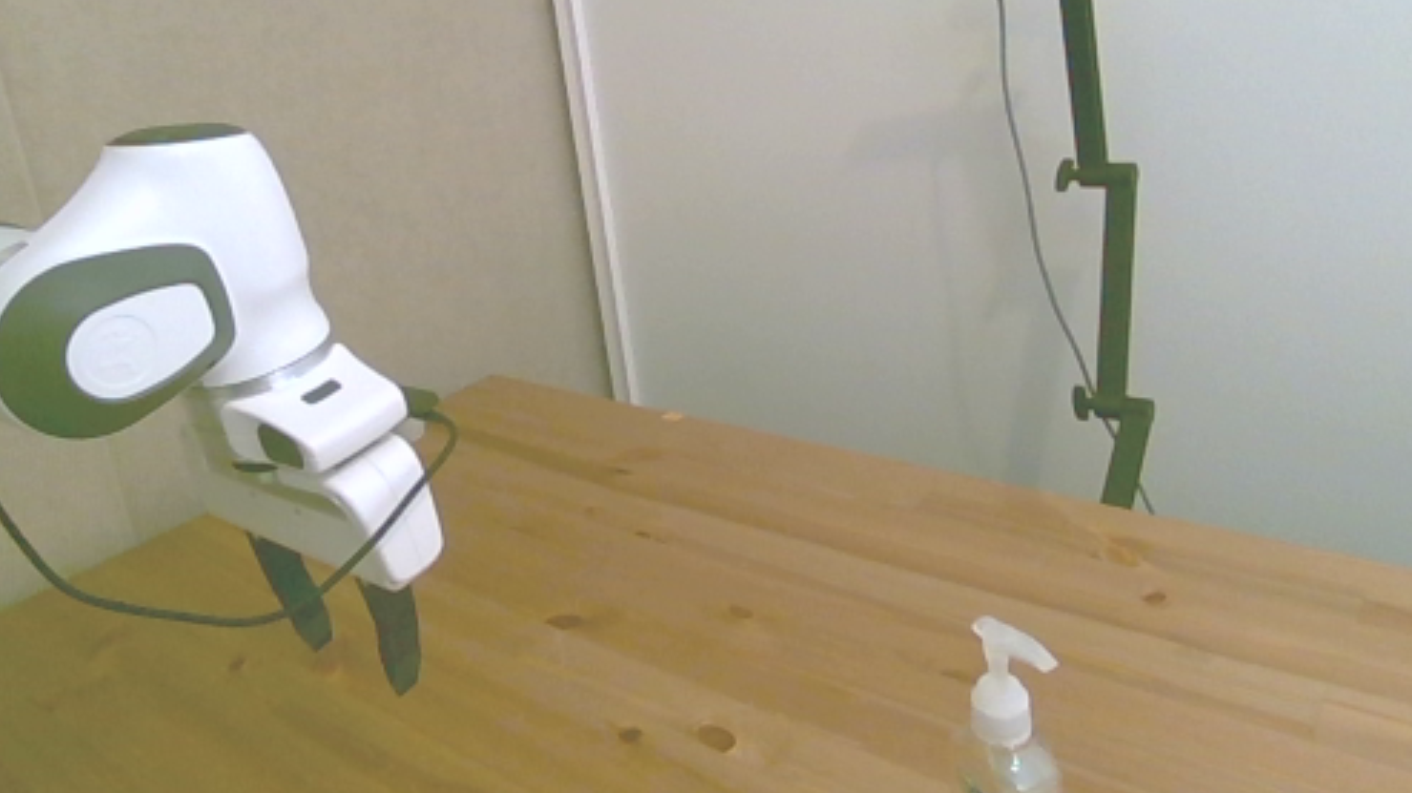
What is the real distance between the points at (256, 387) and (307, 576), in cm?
18.2
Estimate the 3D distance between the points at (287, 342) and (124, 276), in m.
0.103
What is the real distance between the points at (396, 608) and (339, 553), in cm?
5.2
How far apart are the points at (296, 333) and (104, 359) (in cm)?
11.0
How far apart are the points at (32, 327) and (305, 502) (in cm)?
18.7
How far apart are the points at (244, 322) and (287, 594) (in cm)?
22.0
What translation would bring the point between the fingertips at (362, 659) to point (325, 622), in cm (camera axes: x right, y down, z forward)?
-3.1, -1.5, 2.5
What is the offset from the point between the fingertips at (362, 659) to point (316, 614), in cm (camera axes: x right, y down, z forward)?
-3.4, -2.3, 1.9
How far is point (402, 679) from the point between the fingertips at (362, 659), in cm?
4.9
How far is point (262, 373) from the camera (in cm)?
59.4
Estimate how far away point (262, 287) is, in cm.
58.5
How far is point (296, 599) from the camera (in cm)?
71.1
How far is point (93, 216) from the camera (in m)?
0.536
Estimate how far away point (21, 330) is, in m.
0.496
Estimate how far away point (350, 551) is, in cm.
61.7
